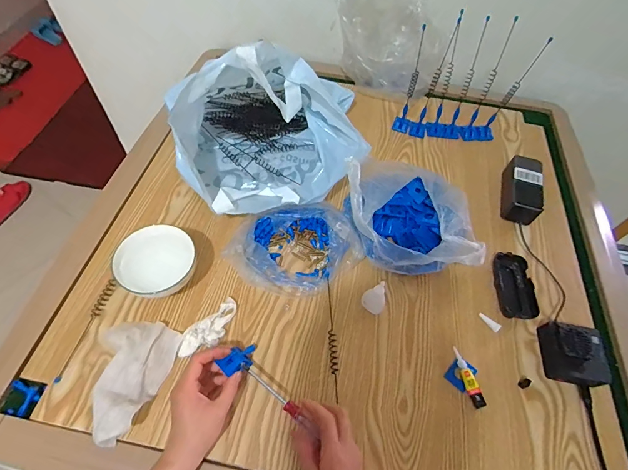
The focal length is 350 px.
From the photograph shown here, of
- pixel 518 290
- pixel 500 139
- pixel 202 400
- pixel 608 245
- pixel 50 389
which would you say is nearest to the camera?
pixel 202 400

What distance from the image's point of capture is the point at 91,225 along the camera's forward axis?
60.8 centimetres

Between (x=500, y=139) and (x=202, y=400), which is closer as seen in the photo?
(x=202, y=400)

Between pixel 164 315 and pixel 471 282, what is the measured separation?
1.581 feet

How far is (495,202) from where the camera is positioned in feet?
2.19

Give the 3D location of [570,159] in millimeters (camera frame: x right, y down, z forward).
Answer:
(571, -169, 779)

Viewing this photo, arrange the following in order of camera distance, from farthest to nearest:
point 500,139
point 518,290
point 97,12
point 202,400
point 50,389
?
point 97,12 > point 500,139 > point 518,290 > point 50,389 > point 202,400

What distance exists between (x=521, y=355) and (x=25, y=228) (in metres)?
1.96

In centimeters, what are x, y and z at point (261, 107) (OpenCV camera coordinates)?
(-11.4, -27.4, 75.4)

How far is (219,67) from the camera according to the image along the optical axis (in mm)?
523

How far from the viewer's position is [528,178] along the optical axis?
0.64 metres

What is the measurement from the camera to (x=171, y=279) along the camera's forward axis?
19.20 inches

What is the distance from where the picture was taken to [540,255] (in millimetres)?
615

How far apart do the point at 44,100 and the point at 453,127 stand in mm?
2321

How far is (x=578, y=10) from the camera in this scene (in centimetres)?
90.4

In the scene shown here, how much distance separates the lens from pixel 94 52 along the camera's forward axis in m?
1.08

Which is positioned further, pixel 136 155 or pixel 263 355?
pixel 136 155

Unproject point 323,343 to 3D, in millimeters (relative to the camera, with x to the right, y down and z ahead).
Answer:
(14, 158, 511)

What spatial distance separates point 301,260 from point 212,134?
325 mm

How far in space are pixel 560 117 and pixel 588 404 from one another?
652 mm

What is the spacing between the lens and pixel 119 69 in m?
1.13

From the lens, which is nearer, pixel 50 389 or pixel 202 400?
pixel 202 400

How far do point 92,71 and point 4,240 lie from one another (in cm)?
99.1
